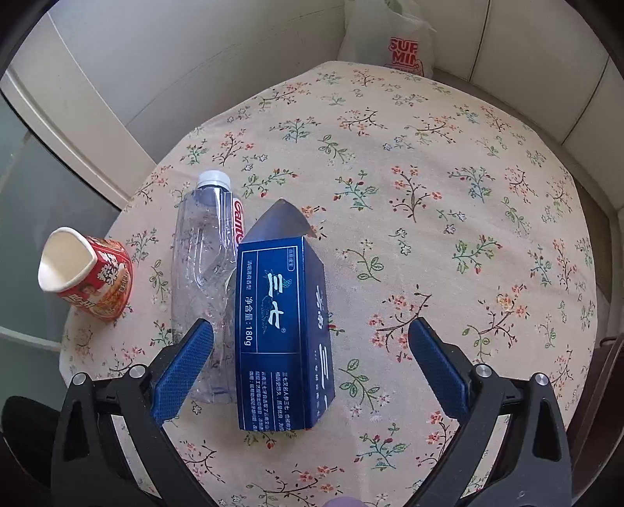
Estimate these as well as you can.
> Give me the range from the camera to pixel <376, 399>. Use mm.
Approximately 149 millimeters.
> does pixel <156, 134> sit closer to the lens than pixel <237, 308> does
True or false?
False.
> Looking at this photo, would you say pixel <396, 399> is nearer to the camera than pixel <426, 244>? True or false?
True.
